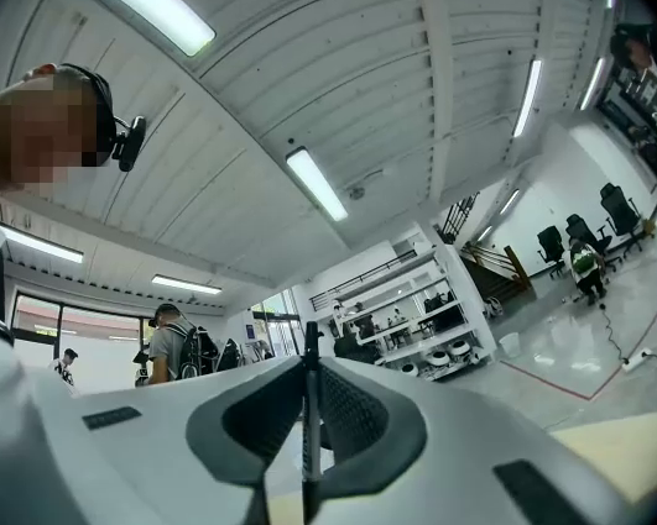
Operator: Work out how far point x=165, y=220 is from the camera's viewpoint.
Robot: 174 centimeters
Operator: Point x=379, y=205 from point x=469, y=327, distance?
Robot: 245 centimeters
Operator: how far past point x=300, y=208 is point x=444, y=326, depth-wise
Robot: 304 centimeters
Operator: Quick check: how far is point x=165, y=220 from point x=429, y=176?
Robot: 390 centimeters
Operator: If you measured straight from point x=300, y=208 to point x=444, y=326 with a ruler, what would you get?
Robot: 594 centimeters
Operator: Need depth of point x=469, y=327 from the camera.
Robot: 249 centimeters
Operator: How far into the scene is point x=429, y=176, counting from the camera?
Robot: 279 centimeters
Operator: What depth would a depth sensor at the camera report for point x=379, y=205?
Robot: 307 centimeters
